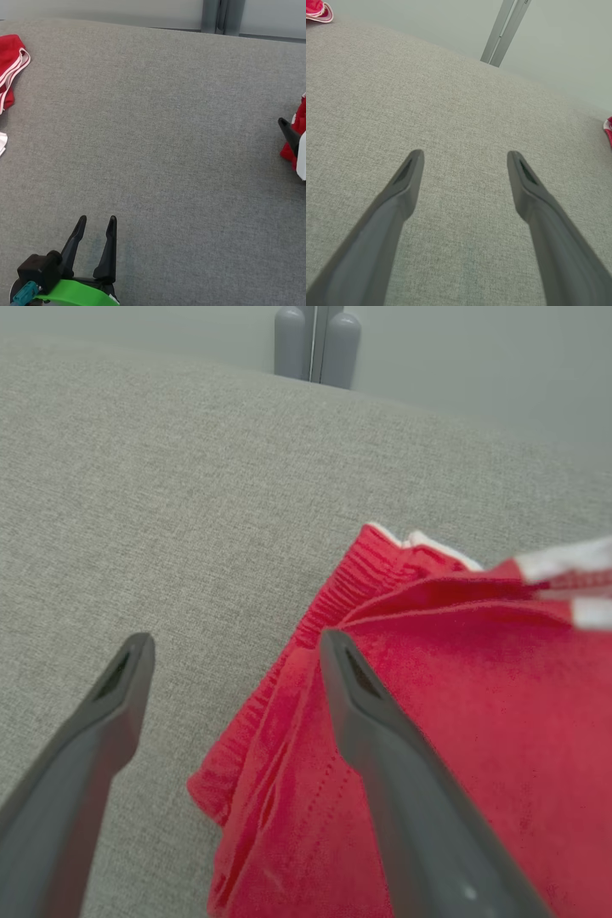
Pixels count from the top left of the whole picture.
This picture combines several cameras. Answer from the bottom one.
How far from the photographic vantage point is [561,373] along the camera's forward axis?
1.692 ft

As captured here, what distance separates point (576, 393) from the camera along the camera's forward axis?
532mm

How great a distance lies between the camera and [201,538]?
19.9 cm

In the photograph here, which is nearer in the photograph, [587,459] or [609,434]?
[587,459]

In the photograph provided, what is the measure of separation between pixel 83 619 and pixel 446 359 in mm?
536

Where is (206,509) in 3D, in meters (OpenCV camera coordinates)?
(-0.050, -0.052, 0.207)

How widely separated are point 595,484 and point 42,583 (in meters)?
0.286

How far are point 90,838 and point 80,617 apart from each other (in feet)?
0.437

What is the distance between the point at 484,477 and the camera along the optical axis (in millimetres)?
240

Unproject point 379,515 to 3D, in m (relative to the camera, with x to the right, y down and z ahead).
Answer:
(0.035, -0.047, 0.215)

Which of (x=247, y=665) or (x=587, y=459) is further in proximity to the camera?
(x=587, y=459)

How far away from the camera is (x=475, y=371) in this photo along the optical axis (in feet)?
1.761

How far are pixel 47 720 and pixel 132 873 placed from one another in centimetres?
6.8

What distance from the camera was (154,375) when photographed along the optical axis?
0.266 m

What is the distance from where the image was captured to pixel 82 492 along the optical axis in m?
0.206

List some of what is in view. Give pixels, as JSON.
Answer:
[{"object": "red garment", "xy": [492, 714]}]

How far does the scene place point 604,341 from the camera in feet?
1.568

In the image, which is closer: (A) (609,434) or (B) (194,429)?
(B) (194,429)
